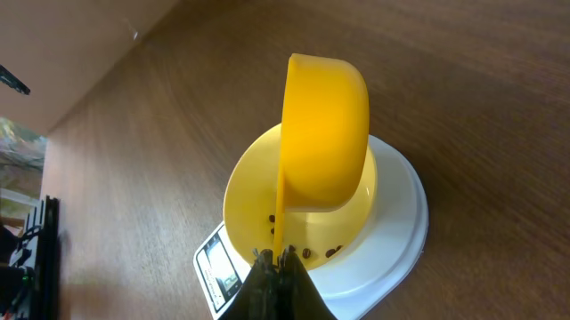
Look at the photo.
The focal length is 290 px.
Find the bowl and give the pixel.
<244, 192>
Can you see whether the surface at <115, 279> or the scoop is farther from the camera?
The surface at <115, 279>
